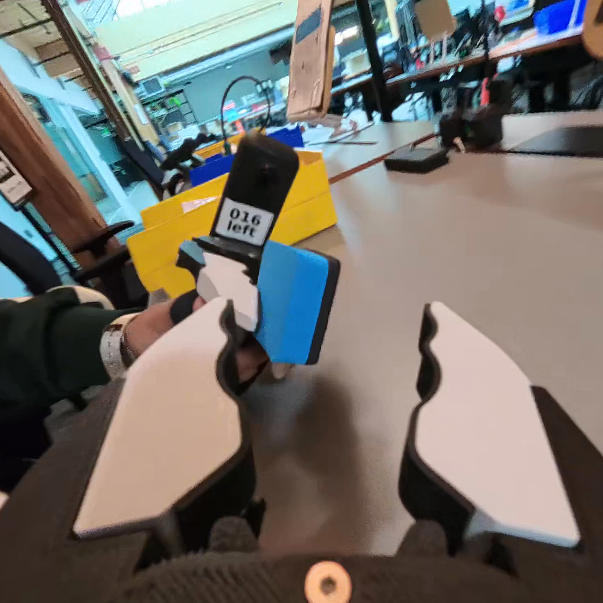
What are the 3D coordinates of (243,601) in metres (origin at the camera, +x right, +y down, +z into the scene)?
(-0.007, 0.039, 0.047)

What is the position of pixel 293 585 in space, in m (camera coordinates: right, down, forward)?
(-0.001, 0.038, 0.048)

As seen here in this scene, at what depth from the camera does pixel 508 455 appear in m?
0.069

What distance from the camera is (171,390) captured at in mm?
89

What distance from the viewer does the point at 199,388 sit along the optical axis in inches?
3.49

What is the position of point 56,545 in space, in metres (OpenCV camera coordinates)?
(-0.037, 0.037, 0.059)

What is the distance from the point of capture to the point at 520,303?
0.275 metres

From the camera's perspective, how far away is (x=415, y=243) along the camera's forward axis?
425mm

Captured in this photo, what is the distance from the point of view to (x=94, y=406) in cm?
8.5

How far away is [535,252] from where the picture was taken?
323mm

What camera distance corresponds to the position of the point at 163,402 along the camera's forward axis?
3.36 inches

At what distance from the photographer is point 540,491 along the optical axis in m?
0.062
